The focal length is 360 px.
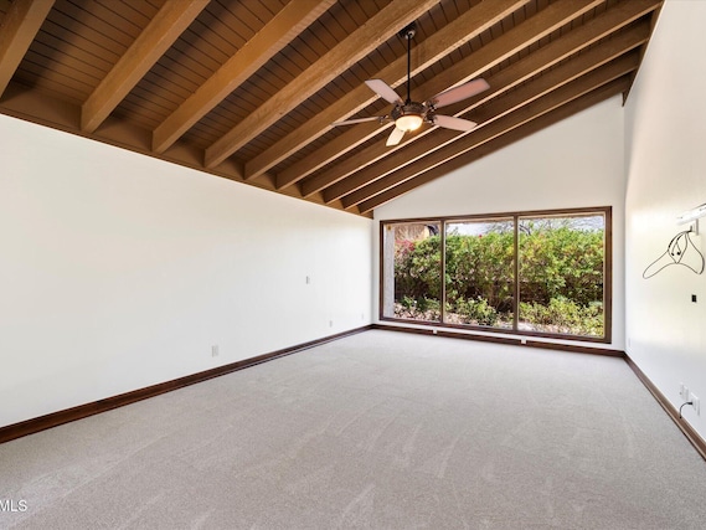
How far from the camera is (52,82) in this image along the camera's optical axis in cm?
282

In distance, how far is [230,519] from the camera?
1857 millimetres

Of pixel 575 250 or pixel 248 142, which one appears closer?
pixel 248 142

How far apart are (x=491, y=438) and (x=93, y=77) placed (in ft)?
14.2

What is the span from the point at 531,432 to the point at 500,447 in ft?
1.43

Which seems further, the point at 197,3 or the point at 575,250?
the point at 575,250

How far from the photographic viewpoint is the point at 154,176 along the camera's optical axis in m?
3.70

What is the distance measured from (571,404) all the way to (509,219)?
3.65 meters

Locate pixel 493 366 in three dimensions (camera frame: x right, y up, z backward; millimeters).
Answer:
(1844, -1349, -4892)

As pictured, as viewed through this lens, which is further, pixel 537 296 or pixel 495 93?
pixel 537 296

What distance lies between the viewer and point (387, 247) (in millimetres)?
7834

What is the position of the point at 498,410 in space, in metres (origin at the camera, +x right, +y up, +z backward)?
(1.33, -1.34, -3.41)

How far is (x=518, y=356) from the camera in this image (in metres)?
5.47

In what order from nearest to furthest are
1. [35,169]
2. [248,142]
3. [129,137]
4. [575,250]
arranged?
[35,169]
[129,137]
[248,142]
[575,250]

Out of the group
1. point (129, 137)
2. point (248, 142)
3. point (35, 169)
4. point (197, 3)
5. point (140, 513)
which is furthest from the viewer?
point (248, 142)

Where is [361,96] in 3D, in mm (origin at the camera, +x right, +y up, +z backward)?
(81, 1747, -3752)

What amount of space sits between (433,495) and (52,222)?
3509mm

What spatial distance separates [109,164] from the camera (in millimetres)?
3306

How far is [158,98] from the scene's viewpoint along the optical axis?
10.8 feet

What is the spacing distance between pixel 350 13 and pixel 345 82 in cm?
81

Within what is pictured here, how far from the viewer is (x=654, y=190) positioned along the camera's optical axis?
12.8 feet

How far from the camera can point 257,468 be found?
7.65 ft

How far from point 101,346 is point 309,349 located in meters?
3.08
